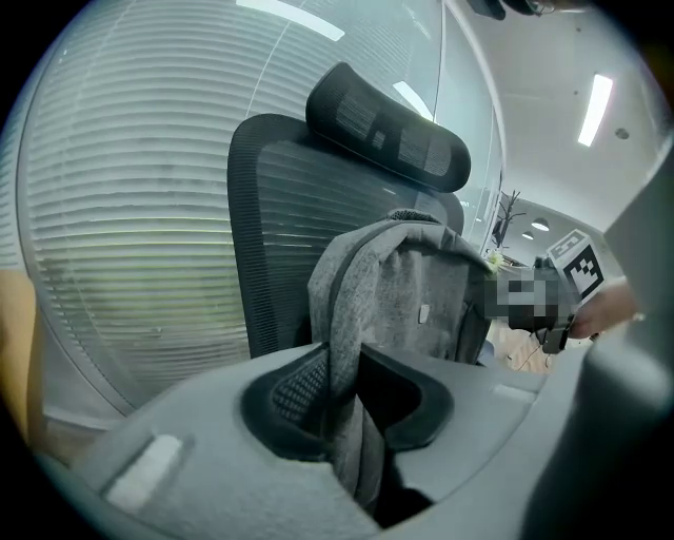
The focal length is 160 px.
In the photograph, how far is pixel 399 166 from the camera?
0.278 m

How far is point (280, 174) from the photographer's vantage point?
0.691 feet

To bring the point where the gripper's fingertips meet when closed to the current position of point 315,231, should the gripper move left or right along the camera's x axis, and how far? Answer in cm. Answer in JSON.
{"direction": "left", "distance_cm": 4.7}

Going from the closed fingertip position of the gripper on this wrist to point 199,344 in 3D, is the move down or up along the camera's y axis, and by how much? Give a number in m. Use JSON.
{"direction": "down", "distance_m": 0.133}

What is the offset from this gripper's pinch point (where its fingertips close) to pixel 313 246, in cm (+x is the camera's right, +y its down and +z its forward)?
(-5.1, -9.3, 16.8)

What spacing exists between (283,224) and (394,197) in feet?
0.822

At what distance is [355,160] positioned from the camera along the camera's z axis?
0.260m

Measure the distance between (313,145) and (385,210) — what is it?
202 mm

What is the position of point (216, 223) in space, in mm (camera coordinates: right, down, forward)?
(-226, -85, 249)

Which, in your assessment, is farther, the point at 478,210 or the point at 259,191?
the point at 478,210

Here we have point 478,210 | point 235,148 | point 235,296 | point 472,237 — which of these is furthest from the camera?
point 472,237

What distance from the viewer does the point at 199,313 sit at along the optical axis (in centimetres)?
27.7

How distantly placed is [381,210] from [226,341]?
49.1 cm

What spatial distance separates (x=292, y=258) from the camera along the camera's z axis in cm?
26.3

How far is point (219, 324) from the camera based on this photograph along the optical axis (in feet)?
1.027

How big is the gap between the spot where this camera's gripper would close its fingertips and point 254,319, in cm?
21.9

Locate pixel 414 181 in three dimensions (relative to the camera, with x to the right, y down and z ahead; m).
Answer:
(0.173, -0.196, 0.312)

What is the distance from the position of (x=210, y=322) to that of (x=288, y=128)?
0.414 metres

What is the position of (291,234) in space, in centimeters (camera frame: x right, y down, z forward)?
(-7.5, -5.5, 25.0)

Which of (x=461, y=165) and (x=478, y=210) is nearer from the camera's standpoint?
(x=461, y=165)

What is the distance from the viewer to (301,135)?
20.1 cm

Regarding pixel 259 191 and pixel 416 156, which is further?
pixel 416 156

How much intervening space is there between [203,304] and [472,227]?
6.068ft

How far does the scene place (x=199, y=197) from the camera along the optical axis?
213 mm

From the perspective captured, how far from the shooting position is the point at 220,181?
0.224 meters

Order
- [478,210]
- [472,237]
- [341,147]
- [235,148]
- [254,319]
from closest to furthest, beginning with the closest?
1. [235,148]
2. [341,147]
3. [254,319]
4. [478,210]
5. [472,237]

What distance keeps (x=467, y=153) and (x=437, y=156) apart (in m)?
0.074
